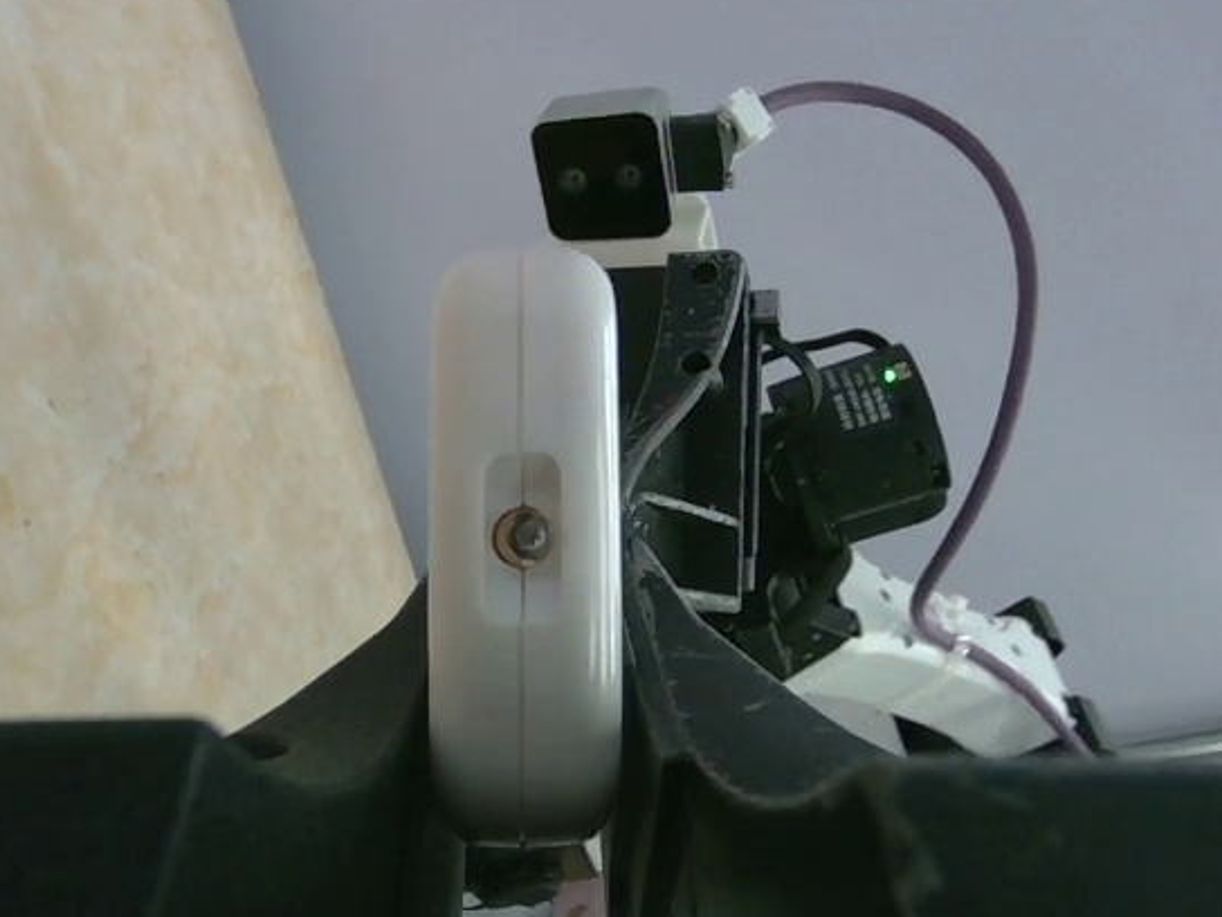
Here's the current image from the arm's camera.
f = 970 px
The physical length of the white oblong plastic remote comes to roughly 54mm.
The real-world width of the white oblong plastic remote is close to 17mm.
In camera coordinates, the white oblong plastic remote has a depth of 89mm.
